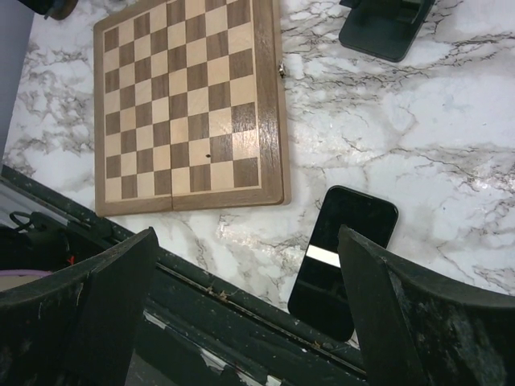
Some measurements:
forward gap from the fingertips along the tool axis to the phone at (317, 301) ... 0.042 m
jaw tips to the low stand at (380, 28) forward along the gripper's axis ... 0.240 m
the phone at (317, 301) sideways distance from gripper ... 0.065 m to the right
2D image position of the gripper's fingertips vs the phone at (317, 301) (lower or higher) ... higher
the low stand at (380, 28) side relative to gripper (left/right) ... right
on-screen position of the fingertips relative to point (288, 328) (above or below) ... above
